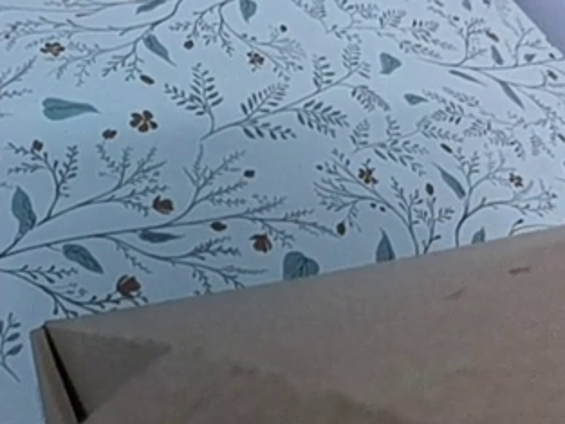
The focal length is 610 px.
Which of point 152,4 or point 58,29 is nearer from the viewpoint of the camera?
point 58,29

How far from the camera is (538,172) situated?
18.33 inches

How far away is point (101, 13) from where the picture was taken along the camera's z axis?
0.395m

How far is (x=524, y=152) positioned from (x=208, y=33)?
10.43 inches

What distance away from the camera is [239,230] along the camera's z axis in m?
0.329

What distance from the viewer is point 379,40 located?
1.615 ft

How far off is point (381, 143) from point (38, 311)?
250 mm

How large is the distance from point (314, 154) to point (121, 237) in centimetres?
13.9

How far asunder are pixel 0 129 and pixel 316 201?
18.5cm

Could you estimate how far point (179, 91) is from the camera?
0.375 meters

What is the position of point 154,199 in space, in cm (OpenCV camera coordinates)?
(-6.7, -0.7, 32.0)

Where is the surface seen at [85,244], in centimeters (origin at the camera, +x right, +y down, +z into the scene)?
(-9.6, 1.6, 28.9)

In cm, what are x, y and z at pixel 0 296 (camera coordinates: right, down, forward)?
(-12.8, 3.8, 25.8)

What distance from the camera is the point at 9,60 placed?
34.3 cm

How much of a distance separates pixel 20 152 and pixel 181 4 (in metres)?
0.184

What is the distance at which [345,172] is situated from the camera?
1.256ft

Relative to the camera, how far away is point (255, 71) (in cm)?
41.1

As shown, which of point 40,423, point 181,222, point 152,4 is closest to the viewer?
point 40,423

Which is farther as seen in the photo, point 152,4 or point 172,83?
point 152,4

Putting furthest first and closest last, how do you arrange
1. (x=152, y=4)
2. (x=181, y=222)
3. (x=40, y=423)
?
1. (x=152, y=4)
2. (x=181, y=222)
3. (x=40, y=423)

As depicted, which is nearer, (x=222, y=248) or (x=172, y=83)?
(x=222, y=248)

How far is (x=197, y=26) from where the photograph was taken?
1.381 feet

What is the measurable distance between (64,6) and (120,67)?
7.1 cm
